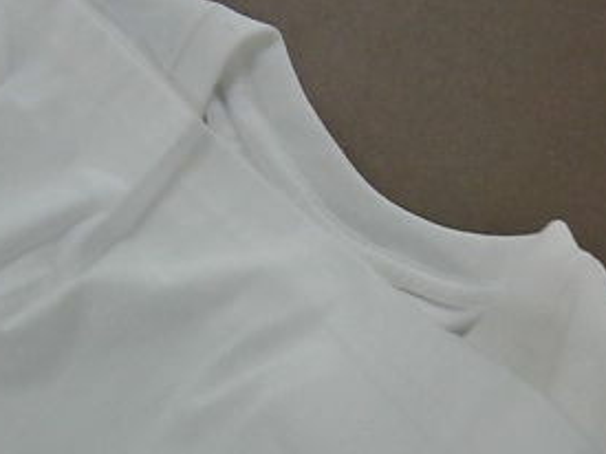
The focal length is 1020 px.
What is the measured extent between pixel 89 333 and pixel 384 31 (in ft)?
0.500

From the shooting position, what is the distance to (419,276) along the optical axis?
0.335 meters

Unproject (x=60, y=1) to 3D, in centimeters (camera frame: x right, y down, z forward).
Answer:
(-8.9, -8.4, 40.6)

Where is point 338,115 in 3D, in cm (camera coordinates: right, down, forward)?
(1.3, -4.0, 37.8)

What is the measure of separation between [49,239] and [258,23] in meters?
0.112

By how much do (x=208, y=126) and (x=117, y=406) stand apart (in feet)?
0.342

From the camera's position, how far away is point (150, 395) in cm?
33.1

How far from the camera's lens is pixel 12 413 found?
340mm

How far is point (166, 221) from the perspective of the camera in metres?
0.351

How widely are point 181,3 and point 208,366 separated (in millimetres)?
146

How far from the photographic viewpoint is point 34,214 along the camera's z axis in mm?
358

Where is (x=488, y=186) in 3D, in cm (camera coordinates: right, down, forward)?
(6.5, -1.4, 35.5)

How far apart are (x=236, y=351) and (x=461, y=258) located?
7.9 centimetres

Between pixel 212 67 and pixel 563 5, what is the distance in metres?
0.129

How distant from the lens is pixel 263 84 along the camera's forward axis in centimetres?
38.2

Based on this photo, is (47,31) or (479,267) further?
(47,31)

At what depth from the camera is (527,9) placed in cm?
37.2

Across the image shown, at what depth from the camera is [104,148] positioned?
367mm

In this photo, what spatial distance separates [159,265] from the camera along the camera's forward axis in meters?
0.343
